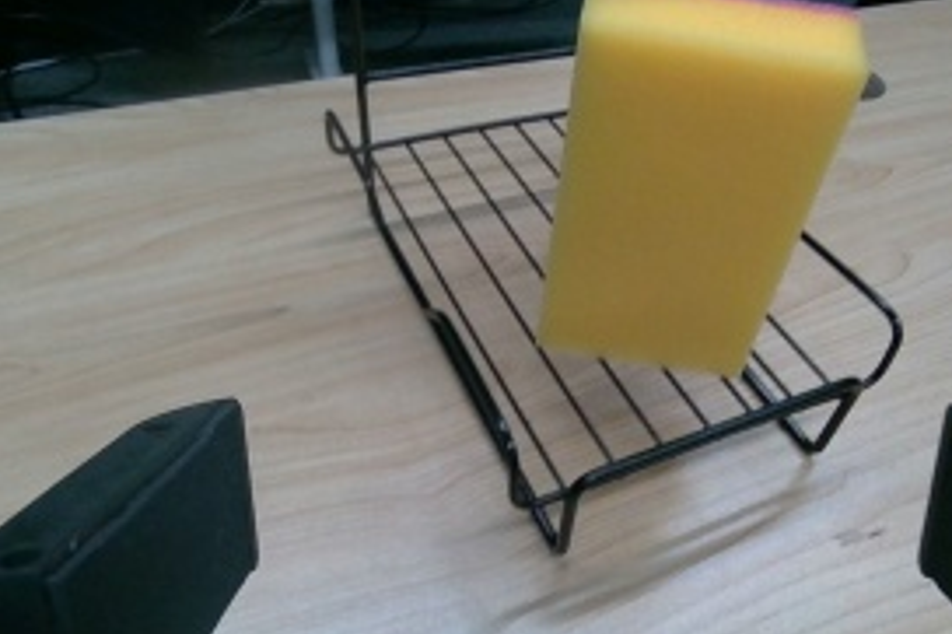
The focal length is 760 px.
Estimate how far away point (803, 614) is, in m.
0.240
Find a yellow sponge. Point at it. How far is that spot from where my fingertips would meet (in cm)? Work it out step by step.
Where the fingertips would meet: pixel (579, 439), depth ≈ 11.4 cm
Yellow sponge: pixel (719, 82), depth ≈ 18.3 cm
Forward = object depth − fingertip depth = 18.3 − 11.4 = 6.9 cm
Right of the fingertips ≈ 4.0 cm
Down from the fingertips ≈ -8.2 cm
Total distance = √(forward² + right² + down²) = √(6.9² + 4.0² + (-8.2)²) = 11.4 cm
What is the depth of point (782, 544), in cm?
25.6
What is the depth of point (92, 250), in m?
0.323
